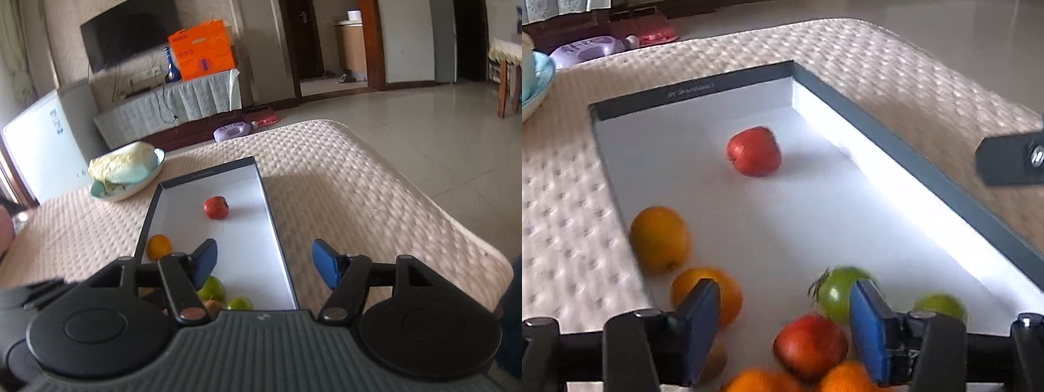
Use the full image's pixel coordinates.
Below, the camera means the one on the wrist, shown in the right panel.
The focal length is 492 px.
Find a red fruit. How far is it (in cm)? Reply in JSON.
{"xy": [755, 150], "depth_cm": 32.0}
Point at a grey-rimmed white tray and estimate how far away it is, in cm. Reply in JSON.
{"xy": [946, 185], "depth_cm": 27.1}
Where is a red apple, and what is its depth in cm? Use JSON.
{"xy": [810, 346], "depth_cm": 19.4}
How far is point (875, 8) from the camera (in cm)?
243.2
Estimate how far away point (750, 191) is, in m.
0.32
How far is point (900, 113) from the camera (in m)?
0.42
